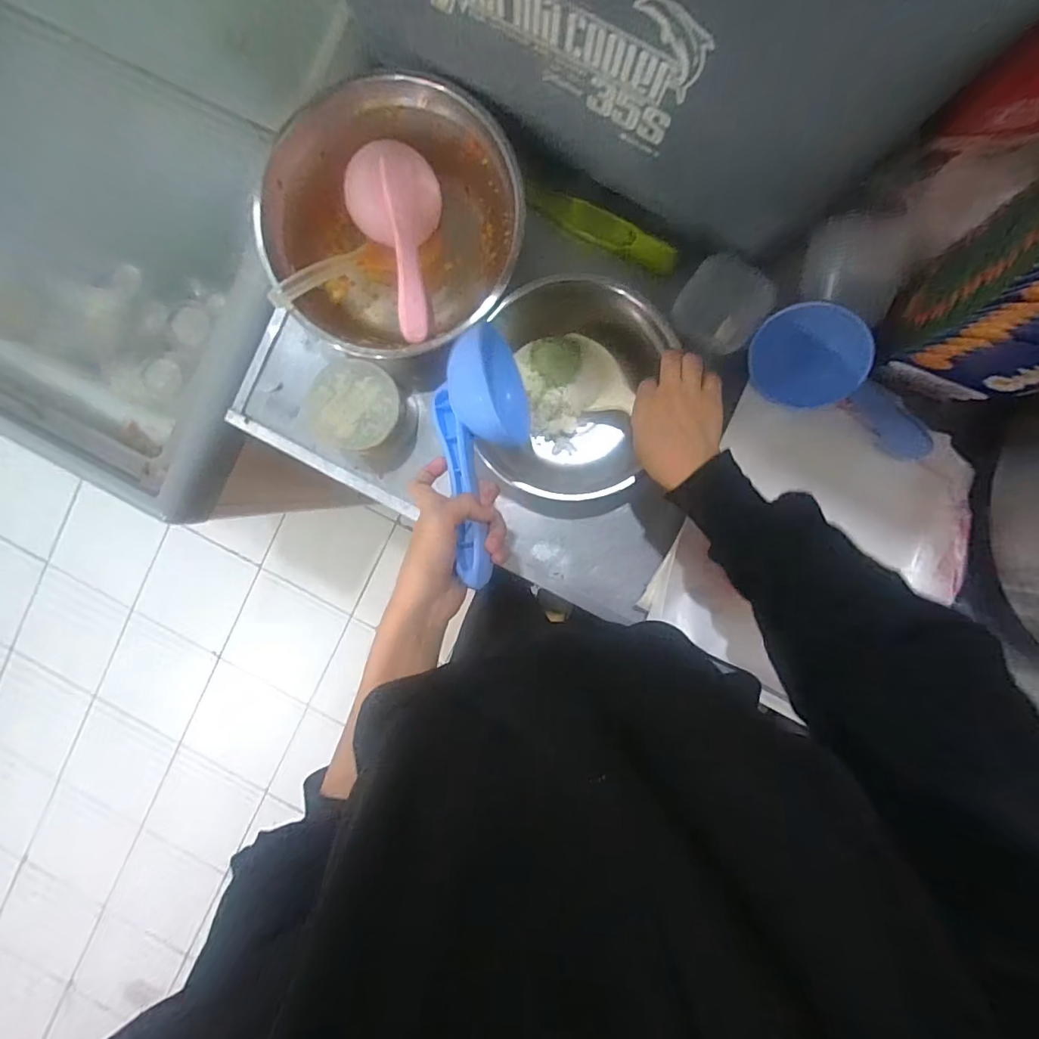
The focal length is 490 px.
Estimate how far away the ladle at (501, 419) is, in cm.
38.1
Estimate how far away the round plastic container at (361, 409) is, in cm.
51.1
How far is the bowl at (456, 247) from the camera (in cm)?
49.6
